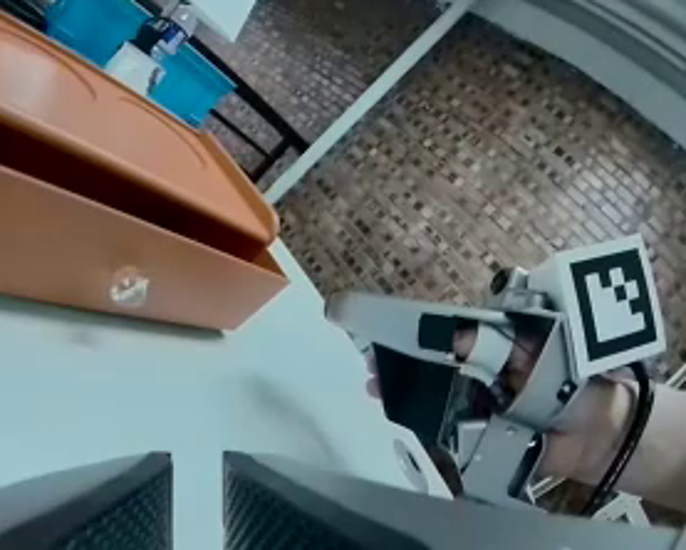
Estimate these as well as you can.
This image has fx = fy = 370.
The small knob at [127, 291] has a depth from the camera of 0.14 m.
Between pixel [355, 65] and pixel [154, 514], the nearer to the camera turns out to be pixel [154, 514].
A string stretched from the small knob at [127, 291] to pixel [387, 58] would measure 2.96 m.
As the crow flies, pixel [320, 102] to pixel [499, 8] is 1.47 m.
Pixel [320, 102] appears at a camera distance of 2.71 m.
Of pixel [499, 8] and pixel [397, 449], the more distant from the viewpoint is pixel [499, 8].
